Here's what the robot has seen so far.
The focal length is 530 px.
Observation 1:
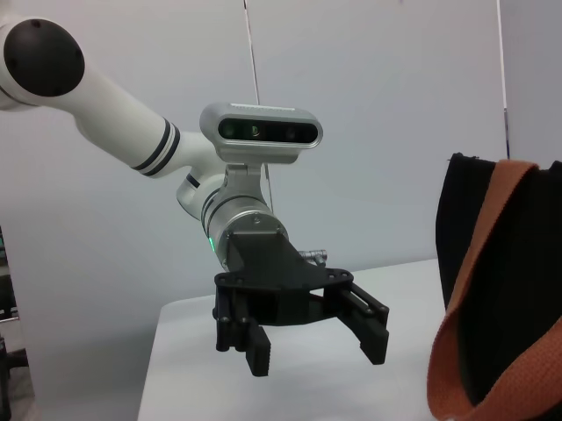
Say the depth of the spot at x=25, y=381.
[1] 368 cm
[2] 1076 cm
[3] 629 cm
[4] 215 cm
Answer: 4
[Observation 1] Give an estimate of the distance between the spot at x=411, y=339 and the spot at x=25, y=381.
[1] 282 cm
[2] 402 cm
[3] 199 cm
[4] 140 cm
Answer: 3
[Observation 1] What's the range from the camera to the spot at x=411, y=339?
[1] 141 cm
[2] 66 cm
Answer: 2
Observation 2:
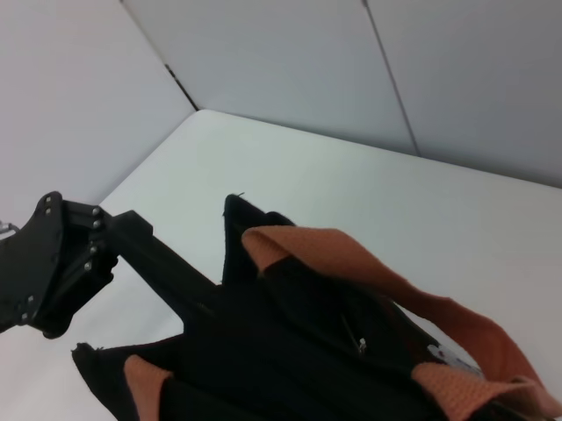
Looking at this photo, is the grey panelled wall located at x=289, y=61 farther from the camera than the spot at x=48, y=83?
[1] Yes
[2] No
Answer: 2
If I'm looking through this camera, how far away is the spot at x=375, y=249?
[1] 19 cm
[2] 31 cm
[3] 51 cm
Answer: 3
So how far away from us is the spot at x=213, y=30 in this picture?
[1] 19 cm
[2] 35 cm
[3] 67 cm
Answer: 3
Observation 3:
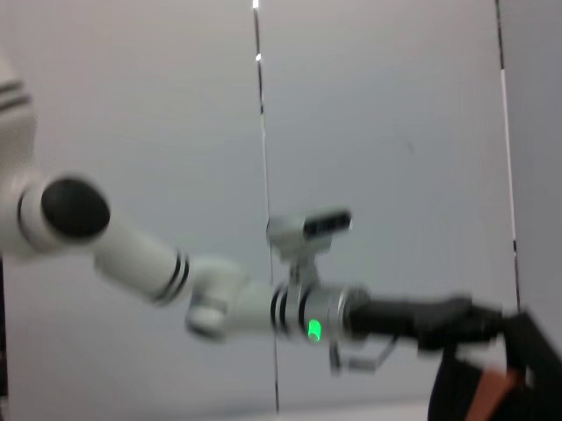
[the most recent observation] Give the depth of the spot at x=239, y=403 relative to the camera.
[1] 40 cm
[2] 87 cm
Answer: 2
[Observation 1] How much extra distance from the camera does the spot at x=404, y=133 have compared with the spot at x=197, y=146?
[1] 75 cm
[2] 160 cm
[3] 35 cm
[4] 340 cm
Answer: 3
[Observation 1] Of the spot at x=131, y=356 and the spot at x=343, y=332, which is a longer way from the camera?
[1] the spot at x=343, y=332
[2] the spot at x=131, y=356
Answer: 2
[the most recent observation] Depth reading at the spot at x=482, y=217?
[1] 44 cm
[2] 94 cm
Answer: 2
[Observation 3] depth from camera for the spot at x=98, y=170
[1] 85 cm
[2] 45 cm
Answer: 1
